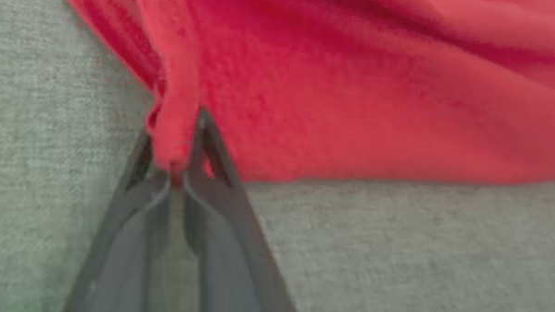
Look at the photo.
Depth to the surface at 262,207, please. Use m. About 0.114 meters.
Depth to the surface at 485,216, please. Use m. About 0.155 meters.
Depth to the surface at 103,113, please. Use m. About 0.101 meters.
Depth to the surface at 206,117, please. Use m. About 0.099 meters.
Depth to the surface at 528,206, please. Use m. About 0.170 meters.
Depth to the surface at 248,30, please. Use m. About 0.132 meters.
